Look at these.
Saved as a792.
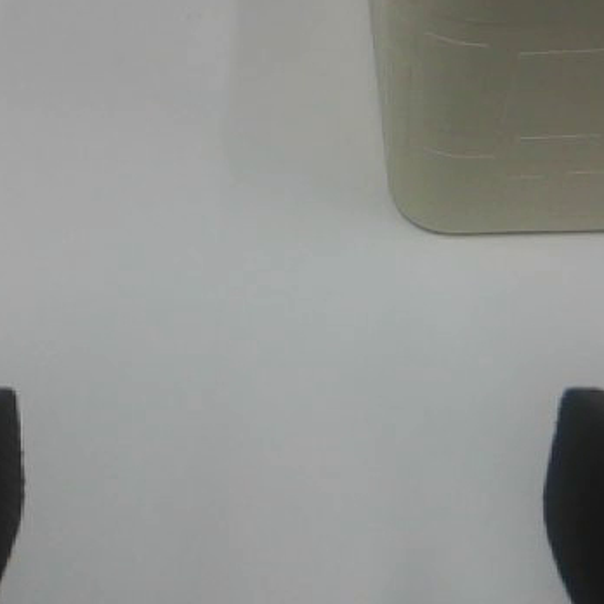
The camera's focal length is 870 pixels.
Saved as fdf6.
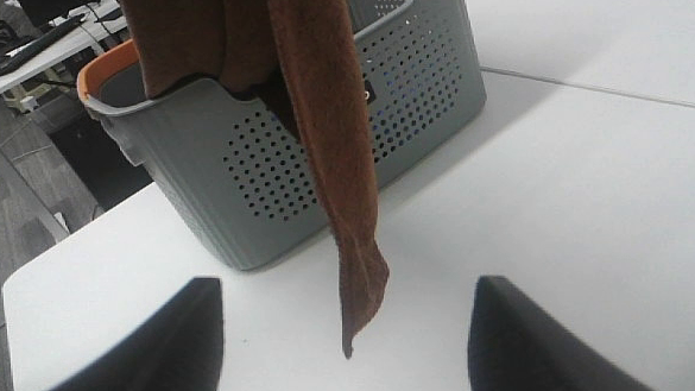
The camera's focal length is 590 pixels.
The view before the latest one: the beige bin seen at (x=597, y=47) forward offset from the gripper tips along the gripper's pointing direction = 20.5 centimeters.
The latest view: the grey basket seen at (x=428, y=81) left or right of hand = Right.
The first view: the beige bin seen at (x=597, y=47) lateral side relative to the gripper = Right.
